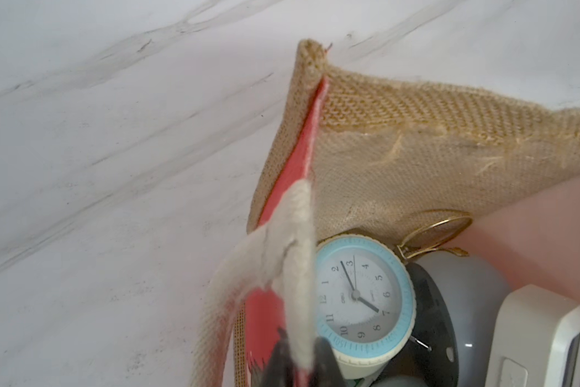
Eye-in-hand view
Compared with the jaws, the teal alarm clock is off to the right.
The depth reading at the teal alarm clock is 241 mm.
